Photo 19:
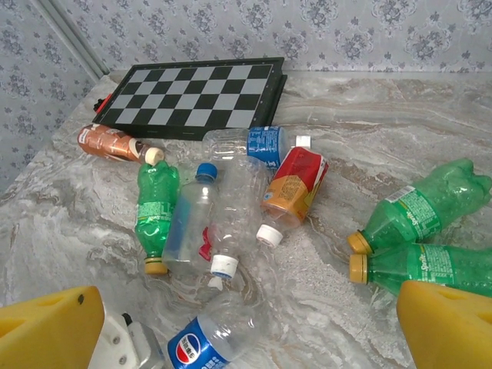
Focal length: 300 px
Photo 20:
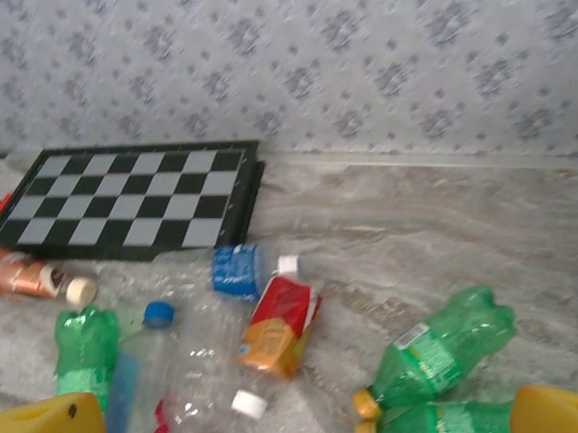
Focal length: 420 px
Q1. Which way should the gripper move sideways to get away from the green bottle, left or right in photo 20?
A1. Left.

